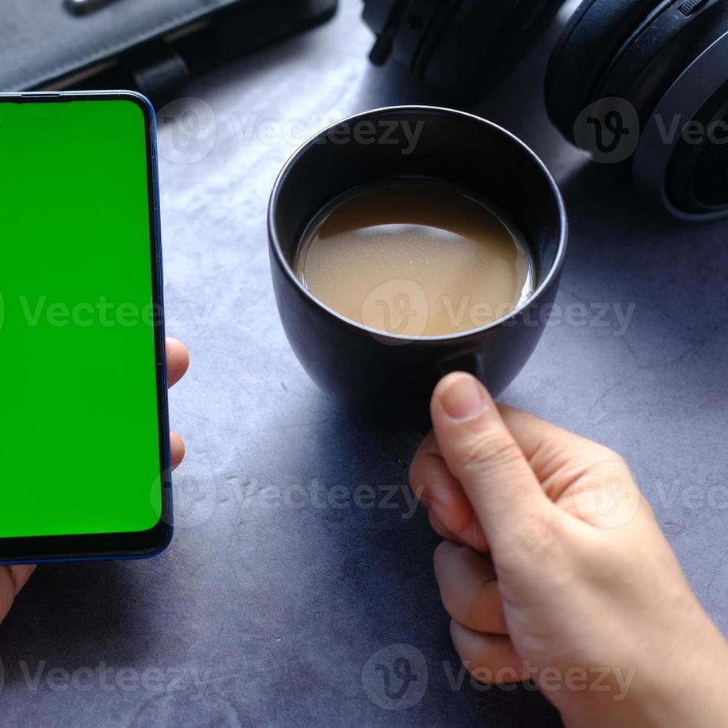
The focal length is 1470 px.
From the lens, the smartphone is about 49 cm away.
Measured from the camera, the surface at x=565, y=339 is 55 cm away.
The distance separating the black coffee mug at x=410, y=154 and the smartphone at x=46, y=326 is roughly 13 cm.
